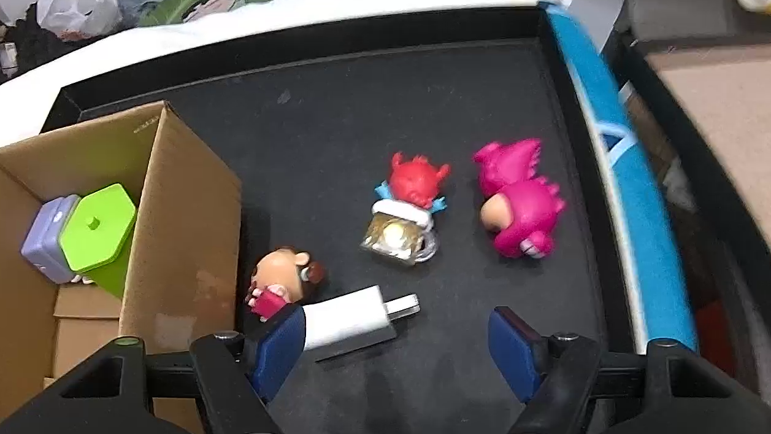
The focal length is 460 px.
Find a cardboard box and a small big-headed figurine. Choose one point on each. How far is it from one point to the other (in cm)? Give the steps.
Cardboard box: pixel (16, 329), depth ~ 21.2 cm
Small big-headed figurine: pixel (285, 276), depth ~ 22.5 cm
Gap in the image plane ~ 19.6 cm
Depth gap = 22.5 - 21.2 = 1.3 cm
Straight-line distance = sqrt(gap in the image plane**2 + depth gap**2) = sqrt(19.6**2 + 1.3**2) = 19.6 cm
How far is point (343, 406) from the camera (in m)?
0.222
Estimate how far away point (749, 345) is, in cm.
22.9
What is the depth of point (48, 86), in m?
0.373
